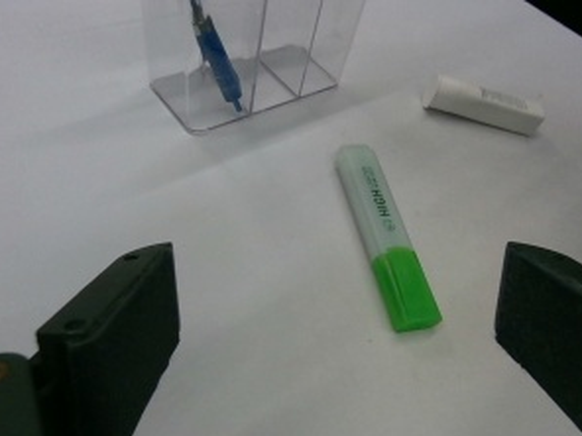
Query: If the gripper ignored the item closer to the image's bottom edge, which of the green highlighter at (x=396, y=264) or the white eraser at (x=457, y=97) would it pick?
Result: The white eraser
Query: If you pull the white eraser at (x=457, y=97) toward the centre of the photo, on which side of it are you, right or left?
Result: Left
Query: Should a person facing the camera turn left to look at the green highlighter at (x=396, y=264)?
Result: Yes
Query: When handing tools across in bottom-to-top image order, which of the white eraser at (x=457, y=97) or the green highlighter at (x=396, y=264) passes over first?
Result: The green highlighter
